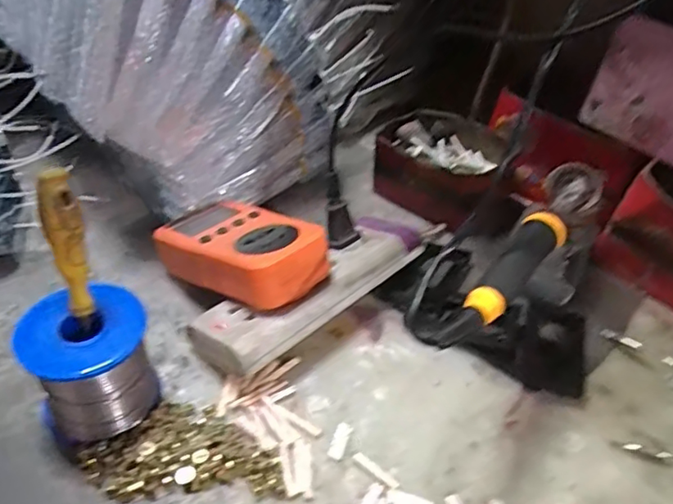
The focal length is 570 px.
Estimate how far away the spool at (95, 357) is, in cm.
31.9
